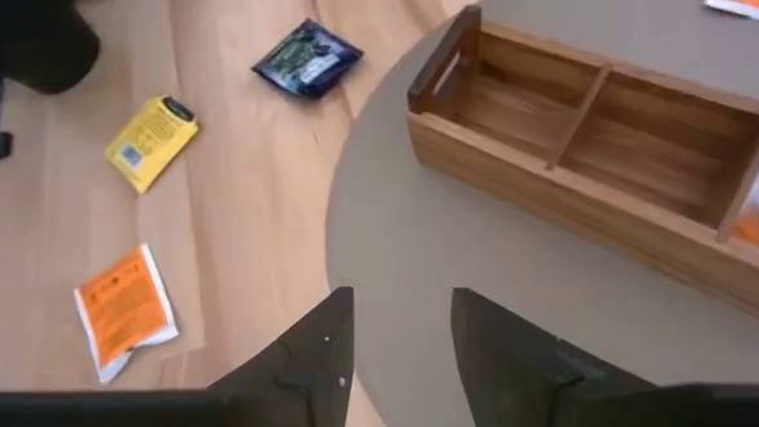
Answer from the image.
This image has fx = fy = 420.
- Is 80 millimetres more than the distance from the fingertips to the brown wooden tray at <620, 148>? True or false?
- false
- What's the approach-axis offset to the orange-and-white packet at <123, 308> from the fingertips in mm?
- 160 millimetres
- Estimate how far the orange-and-white packet at <123, 308> sits to the left or right of the gripper tips. [mm]
- 184 millimetres to the left
- How far to the left or right of where the gripper is pointing is the green packet at <307, 64> in mm?
- 58 millimetres to the left
